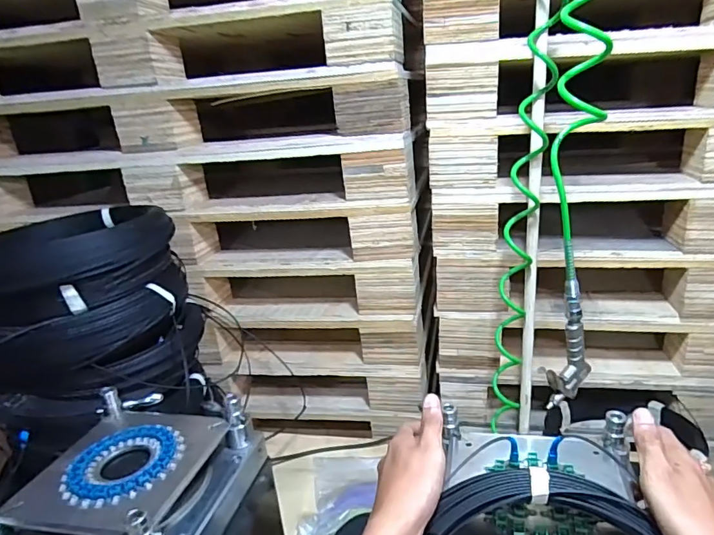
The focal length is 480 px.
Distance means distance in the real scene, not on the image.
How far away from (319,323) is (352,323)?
2.84 inches

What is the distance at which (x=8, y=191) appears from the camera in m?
1.157

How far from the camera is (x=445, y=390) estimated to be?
0.979 m

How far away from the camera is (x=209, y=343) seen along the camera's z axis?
1098mm

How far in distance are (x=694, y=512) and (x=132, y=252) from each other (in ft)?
2.714

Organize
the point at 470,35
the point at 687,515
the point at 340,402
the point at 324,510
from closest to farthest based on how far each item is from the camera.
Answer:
1. the point at 687,515
2. the point at 324,510
3. the point at 470,35
4. the point at 340,402

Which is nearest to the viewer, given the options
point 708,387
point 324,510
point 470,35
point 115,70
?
point 324,510

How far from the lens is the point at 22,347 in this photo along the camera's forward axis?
0.762m

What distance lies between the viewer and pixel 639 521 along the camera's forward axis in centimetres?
35.4

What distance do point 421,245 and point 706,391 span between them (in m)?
0.622

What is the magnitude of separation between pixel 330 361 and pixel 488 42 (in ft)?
2.334

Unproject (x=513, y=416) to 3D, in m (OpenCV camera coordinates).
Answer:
(0.328, 0.312, 0.974)

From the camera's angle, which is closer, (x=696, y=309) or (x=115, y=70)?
(x=696, y=309)

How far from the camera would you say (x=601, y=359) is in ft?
3.055

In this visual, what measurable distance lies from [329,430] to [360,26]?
0.894m

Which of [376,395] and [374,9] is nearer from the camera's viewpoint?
[374,9]

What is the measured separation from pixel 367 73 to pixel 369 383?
636mm

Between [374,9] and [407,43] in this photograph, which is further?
[407,43]

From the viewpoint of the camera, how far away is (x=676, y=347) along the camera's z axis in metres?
0.889

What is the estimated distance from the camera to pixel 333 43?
2.715 ft

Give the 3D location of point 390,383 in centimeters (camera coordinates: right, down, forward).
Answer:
(7.6, 25.6, 105.1)

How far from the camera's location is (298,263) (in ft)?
3.297

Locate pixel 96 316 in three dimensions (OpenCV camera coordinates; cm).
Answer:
(-40.7, 7.7, 79.0)
